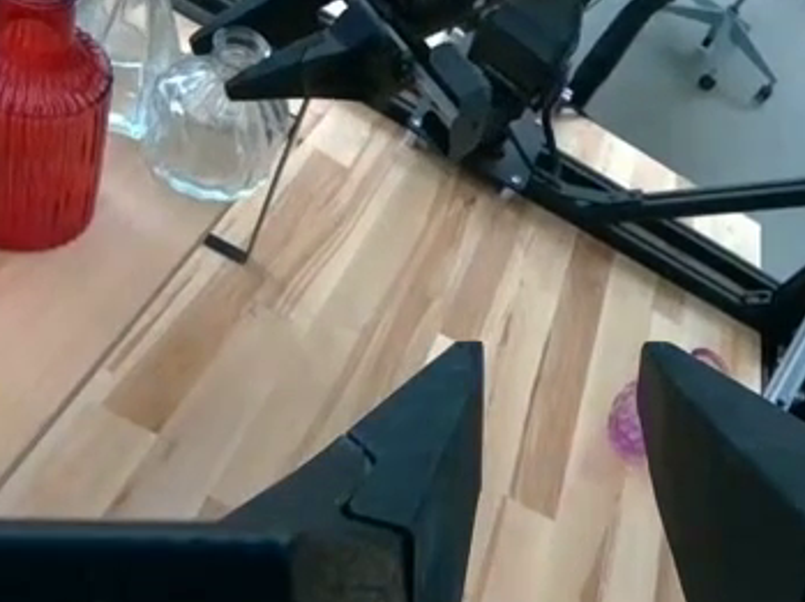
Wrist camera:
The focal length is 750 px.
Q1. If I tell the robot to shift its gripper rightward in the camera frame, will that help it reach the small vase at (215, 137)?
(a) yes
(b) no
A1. (b) no

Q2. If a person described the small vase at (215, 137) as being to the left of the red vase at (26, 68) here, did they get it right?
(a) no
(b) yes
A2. (a) no

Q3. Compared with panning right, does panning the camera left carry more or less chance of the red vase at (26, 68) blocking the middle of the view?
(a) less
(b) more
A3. (b) more

